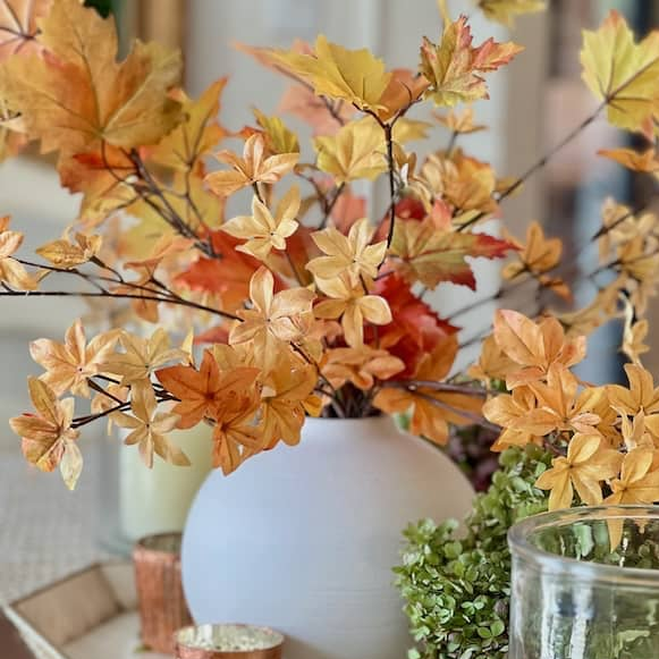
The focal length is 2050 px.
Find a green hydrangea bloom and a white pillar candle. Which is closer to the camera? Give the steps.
Green hydrangea bloom: pixel (470, 588), depth: about 99.2 cm
White pillar candle: pixel (161, 486), depth: about 140.1 cm
Comparison: 99.2 < 140.1
Closer to the camera: green hydrangea bloom
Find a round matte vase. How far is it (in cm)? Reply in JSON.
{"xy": [322, 559], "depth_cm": 106.7}
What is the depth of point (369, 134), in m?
0.998
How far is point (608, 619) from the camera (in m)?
0.842
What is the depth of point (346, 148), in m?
1.002
